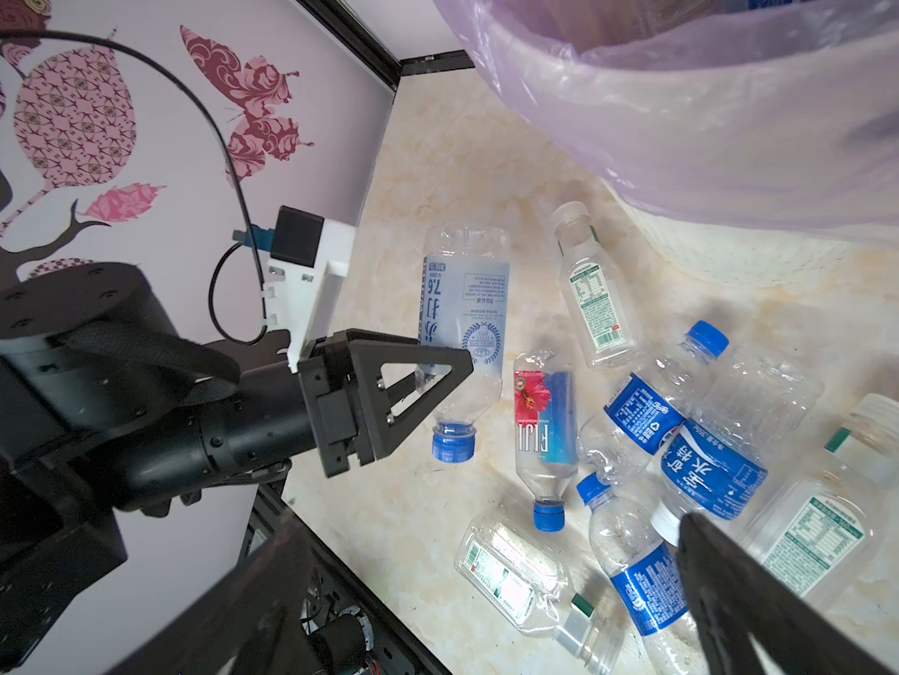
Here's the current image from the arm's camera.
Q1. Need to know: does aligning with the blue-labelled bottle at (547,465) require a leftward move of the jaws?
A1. No

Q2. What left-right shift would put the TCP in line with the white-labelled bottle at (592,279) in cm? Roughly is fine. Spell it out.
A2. Right: ten centimetres

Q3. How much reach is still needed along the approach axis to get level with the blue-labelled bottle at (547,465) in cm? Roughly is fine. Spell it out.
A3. Twenty centimetres

